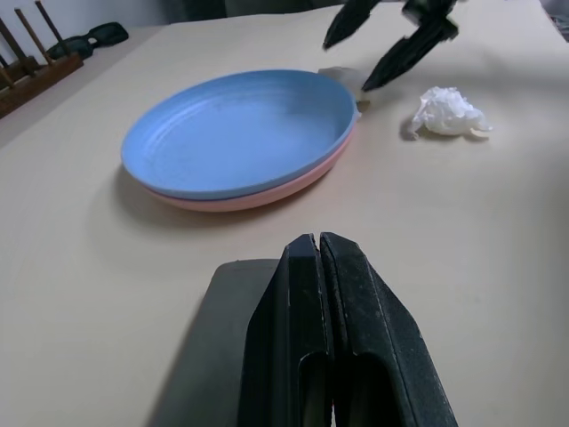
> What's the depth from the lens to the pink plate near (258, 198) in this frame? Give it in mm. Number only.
231
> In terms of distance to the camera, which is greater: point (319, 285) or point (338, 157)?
point (338, 157)
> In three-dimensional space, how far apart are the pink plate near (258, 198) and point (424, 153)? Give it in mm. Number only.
138
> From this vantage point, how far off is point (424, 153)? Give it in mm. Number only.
273
